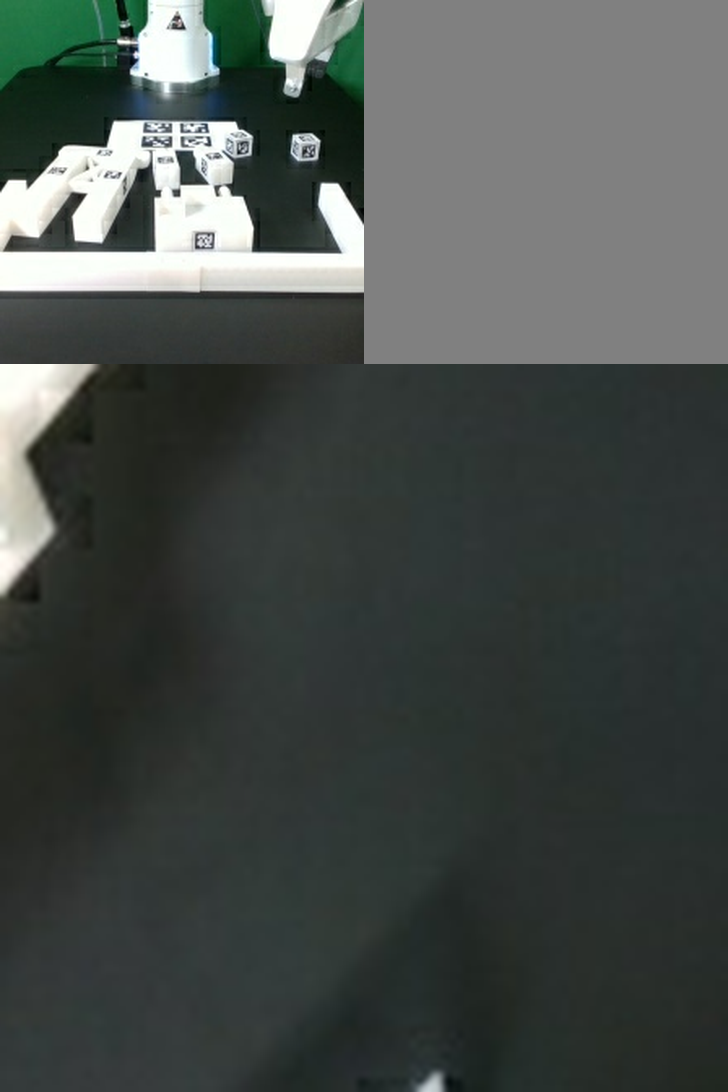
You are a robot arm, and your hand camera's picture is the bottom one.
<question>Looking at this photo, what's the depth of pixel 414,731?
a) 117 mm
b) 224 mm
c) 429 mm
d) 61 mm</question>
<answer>b</answer>
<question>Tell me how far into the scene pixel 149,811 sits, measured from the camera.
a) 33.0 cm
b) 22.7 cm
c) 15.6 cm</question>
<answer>b</answer>
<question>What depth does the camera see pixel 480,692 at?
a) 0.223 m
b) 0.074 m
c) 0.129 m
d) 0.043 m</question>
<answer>a</answer>
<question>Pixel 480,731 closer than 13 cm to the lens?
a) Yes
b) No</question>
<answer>b</answer>
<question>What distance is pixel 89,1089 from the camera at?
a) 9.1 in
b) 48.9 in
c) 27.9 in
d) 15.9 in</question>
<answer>a</answer>
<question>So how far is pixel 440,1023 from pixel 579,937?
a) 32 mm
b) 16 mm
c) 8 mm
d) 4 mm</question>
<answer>a</answer>
